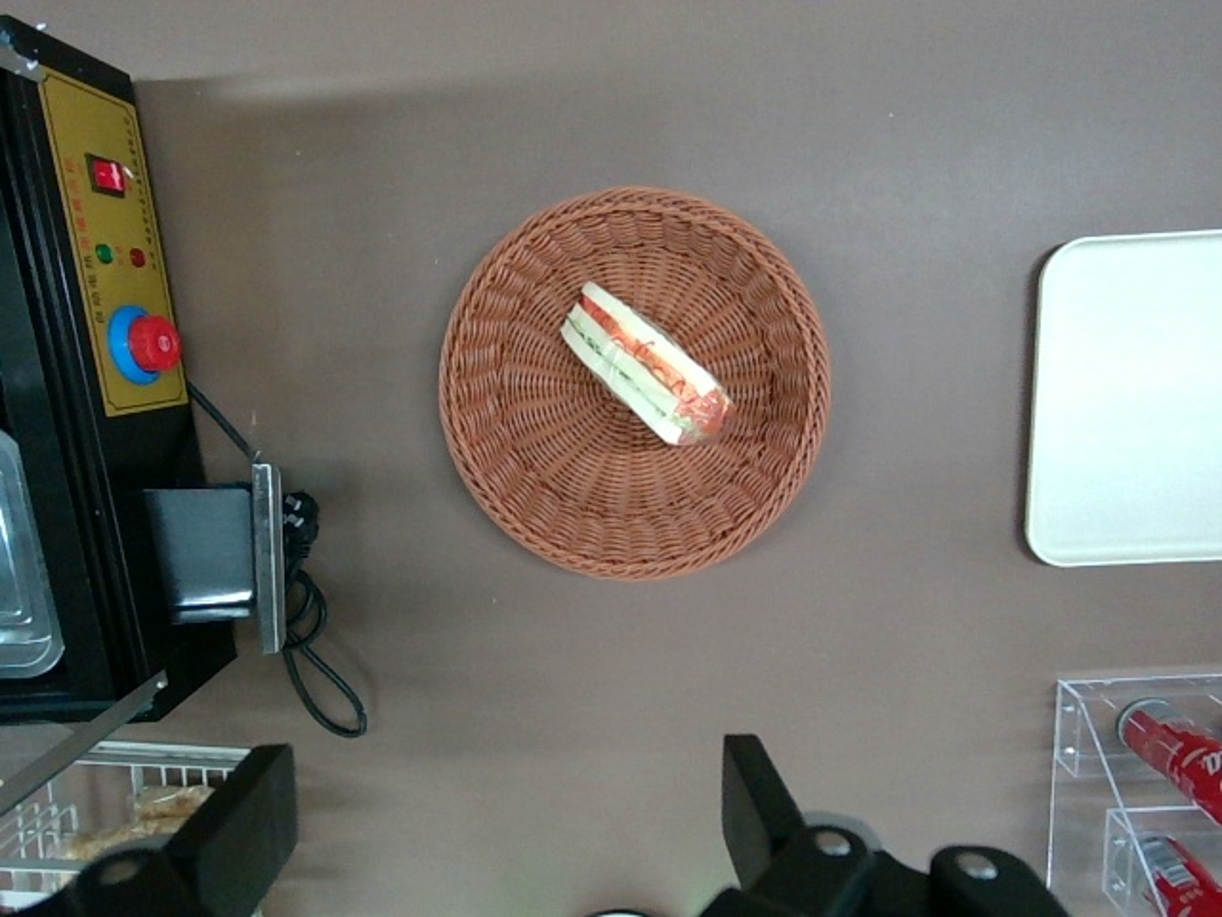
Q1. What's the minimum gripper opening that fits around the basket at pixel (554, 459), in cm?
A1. 29.1cm.

